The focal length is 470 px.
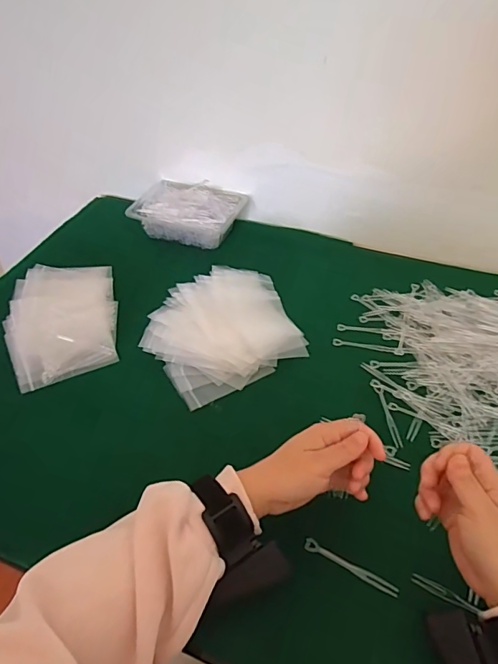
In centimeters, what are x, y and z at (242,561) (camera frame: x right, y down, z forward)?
(-0.5, 19.2, 39.6)

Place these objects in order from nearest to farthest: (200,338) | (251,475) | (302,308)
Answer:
(251,475)
(200,338)
(302,308)

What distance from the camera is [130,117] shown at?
44.62 inches

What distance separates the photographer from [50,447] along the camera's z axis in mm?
544

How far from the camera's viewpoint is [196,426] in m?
0.54

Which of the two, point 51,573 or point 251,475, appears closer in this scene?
point 51,573

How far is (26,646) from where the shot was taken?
0.31 meters

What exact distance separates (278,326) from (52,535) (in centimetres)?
35.7

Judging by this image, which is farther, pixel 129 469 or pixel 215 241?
pixel 215 241

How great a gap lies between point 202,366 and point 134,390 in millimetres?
88

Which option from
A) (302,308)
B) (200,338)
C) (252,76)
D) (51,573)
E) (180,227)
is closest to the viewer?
(51,573)

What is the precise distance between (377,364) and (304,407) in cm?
11.7

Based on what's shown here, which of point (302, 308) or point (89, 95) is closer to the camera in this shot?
point (302, 308)

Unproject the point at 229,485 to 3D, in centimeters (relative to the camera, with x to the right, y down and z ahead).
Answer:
(-1.7, 13.3, 40.8)

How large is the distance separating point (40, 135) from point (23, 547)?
90.9cm

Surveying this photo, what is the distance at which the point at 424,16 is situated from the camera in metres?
0.79

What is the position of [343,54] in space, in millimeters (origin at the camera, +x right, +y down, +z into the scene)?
(175, -513, 856)

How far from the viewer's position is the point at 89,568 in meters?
0.36

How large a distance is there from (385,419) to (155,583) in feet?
0.99

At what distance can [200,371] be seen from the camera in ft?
1.91

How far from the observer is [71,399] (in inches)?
22.47

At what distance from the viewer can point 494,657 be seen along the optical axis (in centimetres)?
34.3

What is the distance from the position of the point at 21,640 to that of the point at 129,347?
342 mm
